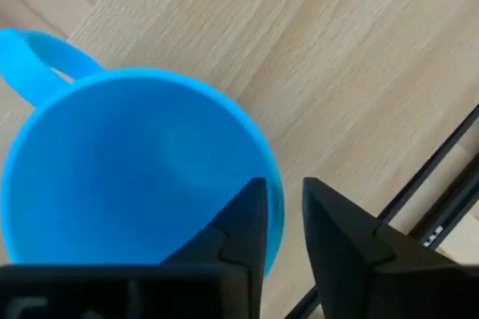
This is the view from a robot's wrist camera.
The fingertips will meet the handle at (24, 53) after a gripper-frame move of 8.7 cm left, 4.0 cm up and 2.0 cm forward.
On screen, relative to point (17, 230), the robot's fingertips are higher.
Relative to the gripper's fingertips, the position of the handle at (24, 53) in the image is higher.
